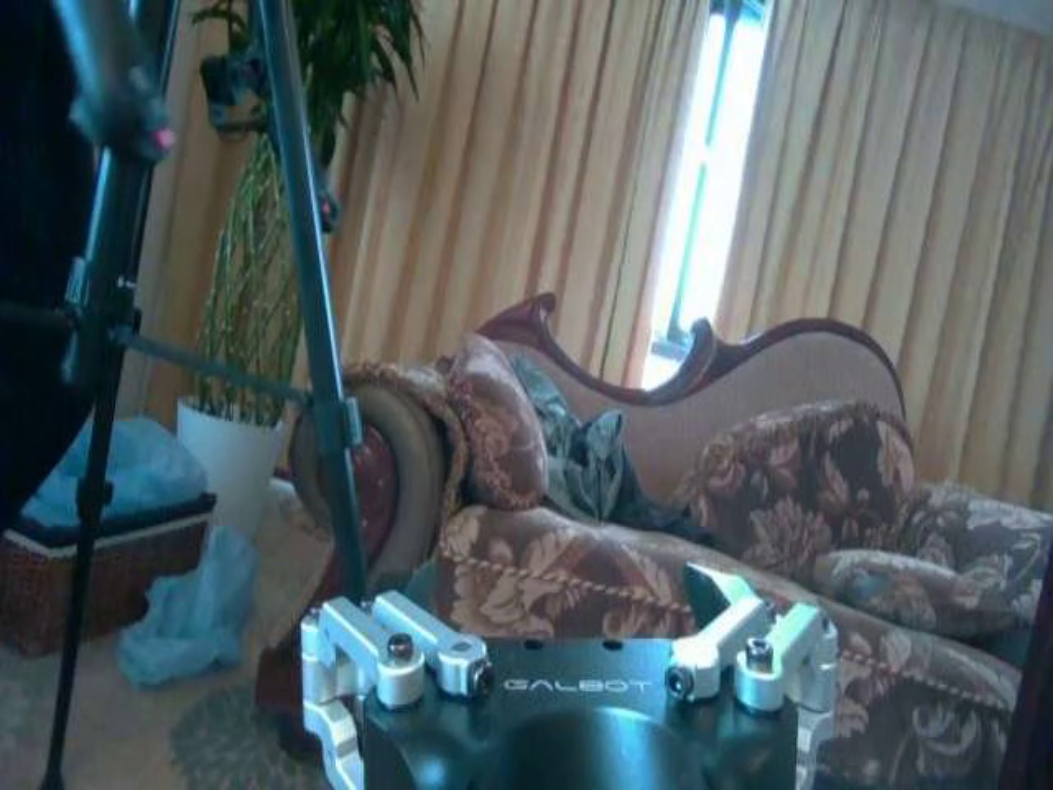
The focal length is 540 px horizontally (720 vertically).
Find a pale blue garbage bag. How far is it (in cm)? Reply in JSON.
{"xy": [188, 634], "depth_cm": 121.7}
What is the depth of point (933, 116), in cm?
252.6
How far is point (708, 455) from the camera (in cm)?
167.9
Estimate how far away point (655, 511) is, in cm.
156.4
